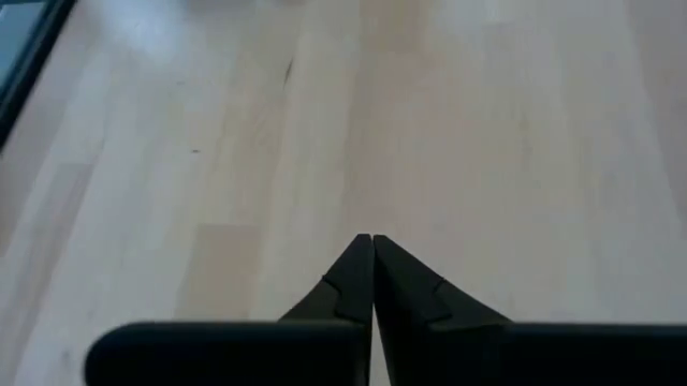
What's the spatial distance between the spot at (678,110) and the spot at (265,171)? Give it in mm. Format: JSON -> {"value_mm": 259}
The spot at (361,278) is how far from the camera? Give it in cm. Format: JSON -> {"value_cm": 7.5}
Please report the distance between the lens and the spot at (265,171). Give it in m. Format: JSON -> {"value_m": 0.235}
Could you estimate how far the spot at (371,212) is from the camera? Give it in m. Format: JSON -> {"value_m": 0.213}
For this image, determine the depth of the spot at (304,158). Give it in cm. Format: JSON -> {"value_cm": 23.4}
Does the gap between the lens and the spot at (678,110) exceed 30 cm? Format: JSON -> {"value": false}
